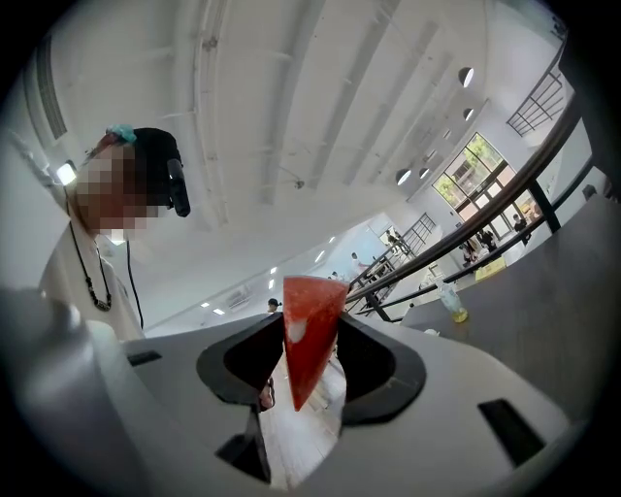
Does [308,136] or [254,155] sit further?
[308,136]

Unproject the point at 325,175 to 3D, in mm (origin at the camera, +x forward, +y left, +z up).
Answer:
(3781, -385, 1882)

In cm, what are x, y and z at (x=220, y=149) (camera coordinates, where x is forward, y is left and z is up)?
(174.3, 132.6, 138.4)

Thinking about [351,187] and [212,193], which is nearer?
[212,193]

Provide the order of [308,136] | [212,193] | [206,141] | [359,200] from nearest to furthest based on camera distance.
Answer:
1. [206,141]
2. [212,193]
3. [308,136]
4. [359,200]

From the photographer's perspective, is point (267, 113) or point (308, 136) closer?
point (267, 113)

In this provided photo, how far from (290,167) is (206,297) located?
2990 mm

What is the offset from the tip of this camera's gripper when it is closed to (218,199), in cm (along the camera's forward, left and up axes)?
(207.7, 154.4, 80.7)

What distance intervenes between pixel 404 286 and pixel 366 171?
3.669m

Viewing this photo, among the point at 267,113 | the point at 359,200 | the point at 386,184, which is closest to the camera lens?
the point at 267,113

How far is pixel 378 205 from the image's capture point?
4.833 m

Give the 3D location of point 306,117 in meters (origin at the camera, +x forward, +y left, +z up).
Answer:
(2.189, 0.094, 2.292)

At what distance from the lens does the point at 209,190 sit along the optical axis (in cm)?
194.8

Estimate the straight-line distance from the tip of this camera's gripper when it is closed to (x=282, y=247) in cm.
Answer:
294.8

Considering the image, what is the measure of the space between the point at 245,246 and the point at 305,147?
2.344 metres

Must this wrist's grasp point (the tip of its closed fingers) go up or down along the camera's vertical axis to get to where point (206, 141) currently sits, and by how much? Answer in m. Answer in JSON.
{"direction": "up", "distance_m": 1.317}

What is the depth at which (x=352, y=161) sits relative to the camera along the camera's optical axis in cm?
385.0

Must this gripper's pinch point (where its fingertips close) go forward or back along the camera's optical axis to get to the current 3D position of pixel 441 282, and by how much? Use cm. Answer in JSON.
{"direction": "forward", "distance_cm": 34.6}

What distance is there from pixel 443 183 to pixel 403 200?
6.557 feet

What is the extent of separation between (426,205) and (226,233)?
7.609 m

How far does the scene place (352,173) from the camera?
13.853ft

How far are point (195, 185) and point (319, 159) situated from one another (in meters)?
2.670

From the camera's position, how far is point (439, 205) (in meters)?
5.118

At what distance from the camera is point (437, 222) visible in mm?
5296

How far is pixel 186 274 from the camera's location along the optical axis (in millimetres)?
2135

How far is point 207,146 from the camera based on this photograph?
141.1 centimetres

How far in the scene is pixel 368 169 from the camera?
4345mm
